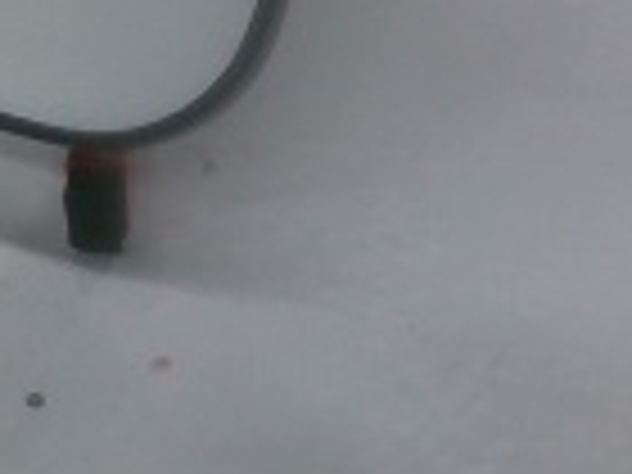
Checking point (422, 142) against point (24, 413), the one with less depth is point (24, 413).
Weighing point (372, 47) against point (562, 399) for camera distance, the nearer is point (562, 399).
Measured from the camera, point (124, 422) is 16.1 centimeters away.
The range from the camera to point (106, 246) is 18.3 centimeters.
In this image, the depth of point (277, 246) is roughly 19.3 centimeters.
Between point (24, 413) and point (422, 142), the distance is 10.6 centimeters.
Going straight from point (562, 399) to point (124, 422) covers 7.4 centimeters.
